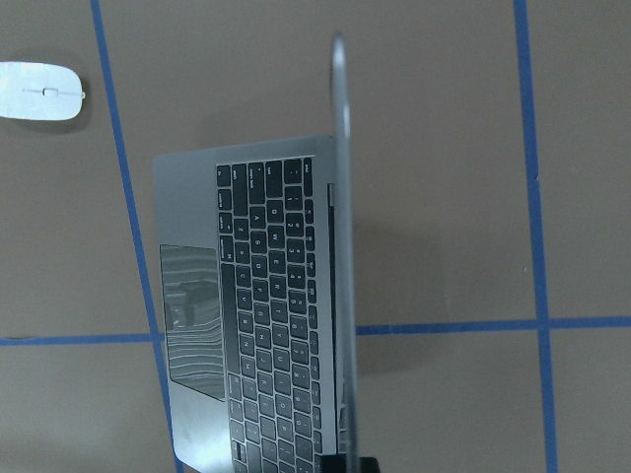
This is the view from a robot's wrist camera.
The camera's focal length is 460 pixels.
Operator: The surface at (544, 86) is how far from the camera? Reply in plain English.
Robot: The camera is 38.2 cm from the surface at (544, 86).
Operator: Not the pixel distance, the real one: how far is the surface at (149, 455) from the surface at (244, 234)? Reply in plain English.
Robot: Straight line: 35.6 cm.
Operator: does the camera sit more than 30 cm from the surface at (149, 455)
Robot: yes
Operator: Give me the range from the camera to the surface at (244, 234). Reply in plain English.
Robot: Somewhere near 34.4 cm.
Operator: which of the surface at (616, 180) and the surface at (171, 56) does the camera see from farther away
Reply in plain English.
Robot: The surface at (171, 56) sits farther back.
